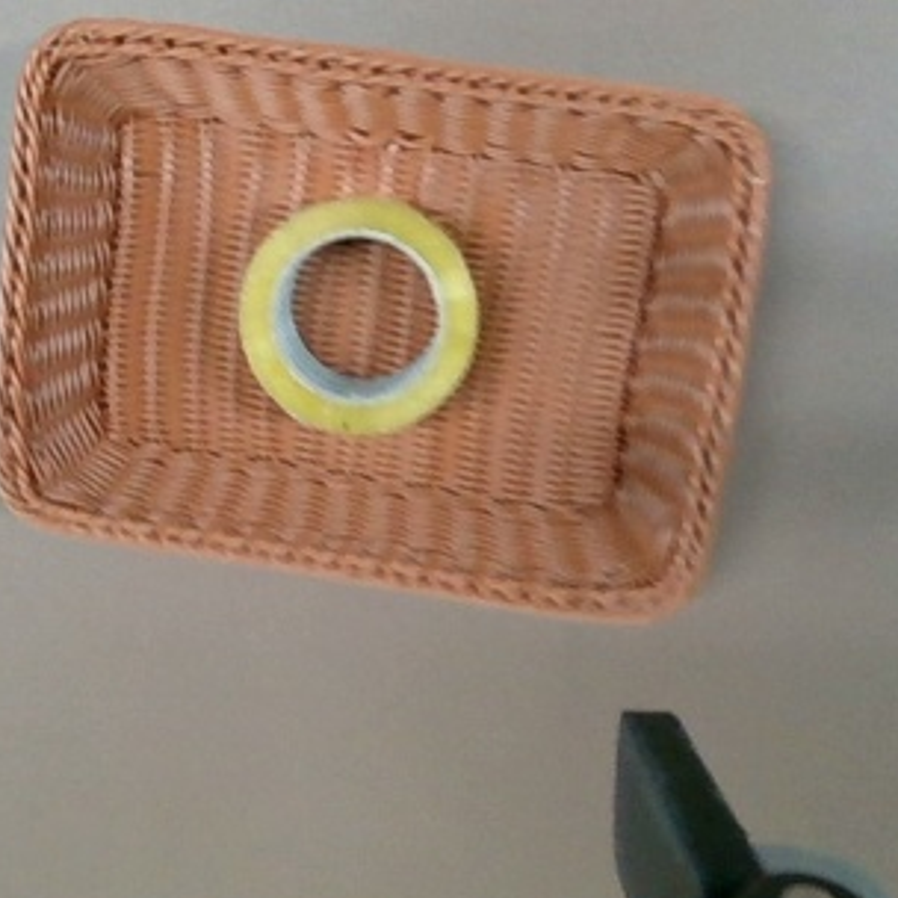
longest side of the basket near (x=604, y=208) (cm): 34.3
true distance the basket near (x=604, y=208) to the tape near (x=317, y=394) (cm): 17.0
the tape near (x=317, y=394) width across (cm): 11.1
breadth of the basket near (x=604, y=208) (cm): 24.3
